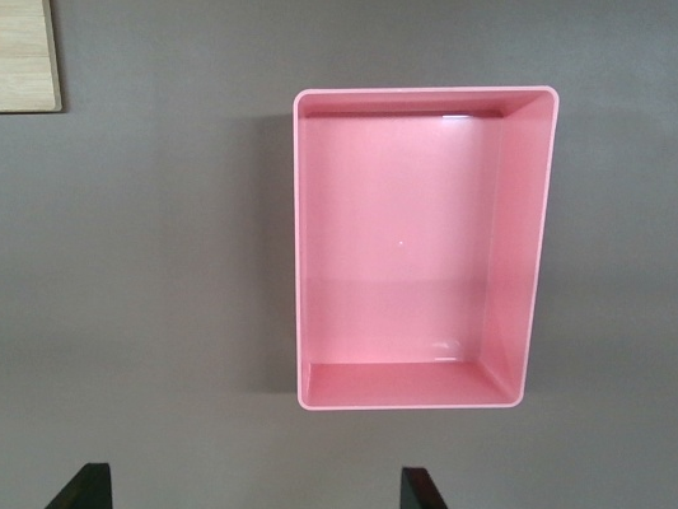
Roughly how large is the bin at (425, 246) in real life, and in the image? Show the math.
Actual size ≈ 32.0 cm
Edges: (425, 88), (429, 407)
Size in the image = √((429 − 425)² + (407 − 88)²) = 319 px
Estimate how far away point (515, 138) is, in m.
0.513
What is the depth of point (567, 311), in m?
0.594
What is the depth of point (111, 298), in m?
0.598
